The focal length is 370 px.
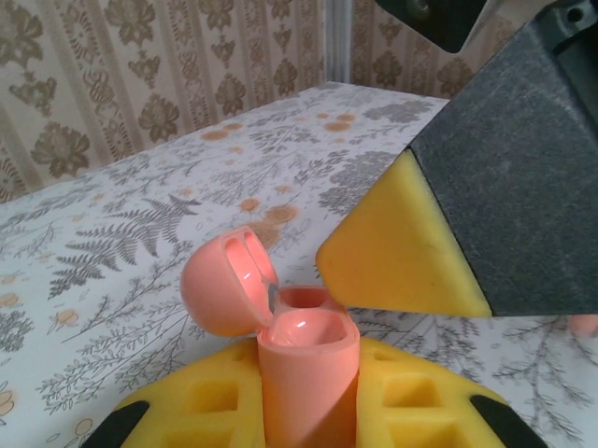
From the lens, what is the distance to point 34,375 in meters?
0.220

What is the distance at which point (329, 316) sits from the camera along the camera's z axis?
82mm

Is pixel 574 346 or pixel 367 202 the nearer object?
pixel 367 202

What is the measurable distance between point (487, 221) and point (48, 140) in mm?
525

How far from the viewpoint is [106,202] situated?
1.282ft

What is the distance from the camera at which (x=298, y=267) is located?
29.0 cm

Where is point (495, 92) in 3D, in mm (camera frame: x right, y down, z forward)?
(35, -24, 65)

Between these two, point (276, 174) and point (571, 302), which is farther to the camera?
point (276, 174)

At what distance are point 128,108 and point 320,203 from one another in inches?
13.01

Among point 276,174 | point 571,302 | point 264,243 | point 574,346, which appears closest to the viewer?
point 571,302

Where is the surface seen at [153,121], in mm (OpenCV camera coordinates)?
(-223, -154, 543)

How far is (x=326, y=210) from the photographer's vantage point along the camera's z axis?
14.02 inches

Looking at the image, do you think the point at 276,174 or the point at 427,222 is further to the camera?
the point at 276,174

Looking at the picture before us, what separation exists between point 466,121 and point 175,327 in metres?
0.232

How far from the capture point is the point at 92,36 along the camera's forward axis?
1.462 feet

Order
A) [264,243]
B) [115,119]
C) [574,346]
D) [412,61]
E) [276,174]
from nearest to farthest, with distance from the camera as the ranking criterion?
[574,346] < [264,243] < [276,174] < [115,119] < [412,61]

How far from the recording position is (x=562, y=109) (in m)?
0.062

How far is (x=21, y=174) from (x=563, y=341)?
22.11 inches

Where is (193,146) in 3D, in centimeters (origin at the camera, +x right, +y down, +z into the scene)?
(-15.2, -11.0, 51.0)

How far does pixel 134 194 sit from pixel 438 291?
39.7 cm

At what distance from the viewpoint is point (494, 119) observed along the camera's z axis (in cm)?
6.5

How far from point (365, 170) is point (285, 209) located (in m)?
0.119

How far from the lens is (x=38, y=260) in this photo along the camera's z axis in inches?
12.31
